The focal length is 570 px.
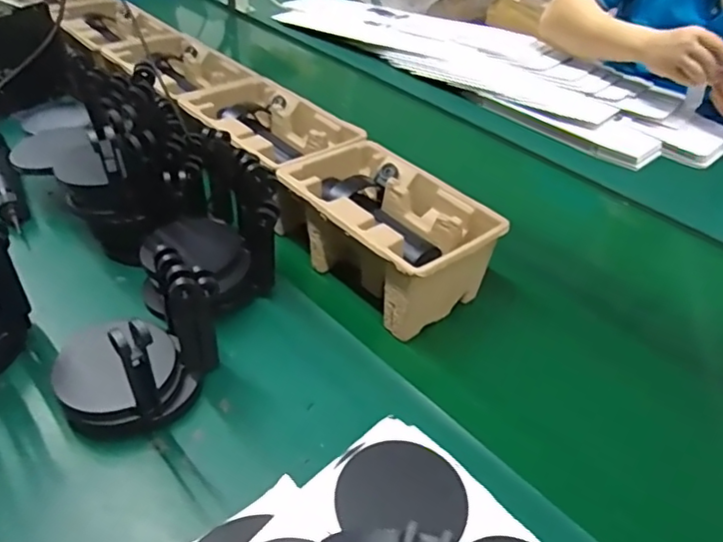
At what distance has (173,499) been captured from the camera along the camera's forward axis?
45.6 cm

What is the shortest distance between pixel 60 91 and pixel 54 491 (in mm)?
720

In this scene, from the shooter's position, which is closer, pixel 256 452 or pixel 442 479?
pixel 442 479

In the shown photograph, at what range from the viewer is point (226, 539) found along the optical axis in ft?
1.144

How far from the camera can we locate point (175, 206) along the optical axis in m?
0.636

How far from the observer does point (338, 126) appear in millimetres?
738

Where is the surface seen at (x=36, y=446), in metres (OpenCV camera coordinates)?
(-0.274, 0.148, 0.482)

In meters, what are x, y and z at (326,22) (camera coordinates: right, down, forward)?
(-0.076, -0.533, 1.228)

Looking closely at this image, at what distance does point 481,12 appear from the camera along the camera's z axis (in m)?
2.622

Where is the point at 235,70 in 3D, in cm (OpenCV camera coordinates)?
(-18.7, -29.8, 85.0)

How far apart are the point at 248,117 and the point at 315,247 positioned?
0.242 meters

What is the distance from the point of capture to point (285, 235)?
73.2cm

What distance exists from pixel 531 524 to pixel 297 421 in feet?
0.721

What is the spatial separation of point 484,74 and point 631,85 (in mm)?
267

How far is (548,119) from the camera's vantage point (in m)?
0.982

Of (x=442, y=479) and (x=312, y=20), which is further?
(x=312, y=20)

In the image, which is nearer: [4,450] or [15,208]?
[4,450]

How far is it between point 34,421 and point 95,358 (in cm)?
7.3

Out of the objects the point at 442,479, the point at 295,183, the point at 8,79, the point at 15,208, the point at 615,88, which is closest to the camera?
the point at 442,479

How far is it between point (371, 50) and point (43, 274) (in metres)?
0.762

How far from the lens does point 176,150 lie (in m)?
0.618

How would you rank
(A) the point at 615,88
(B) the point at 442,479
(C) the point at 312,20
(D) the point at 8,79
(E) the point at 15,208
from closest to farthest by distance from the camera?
(B) the point at 442,479 → (E) the point at 15,208 → (D) the point at 8,79 → (A) the point at 615,88 → (C) the point at 312,20

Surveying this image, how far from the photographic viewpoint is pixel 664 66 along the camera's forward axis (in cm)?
96.8
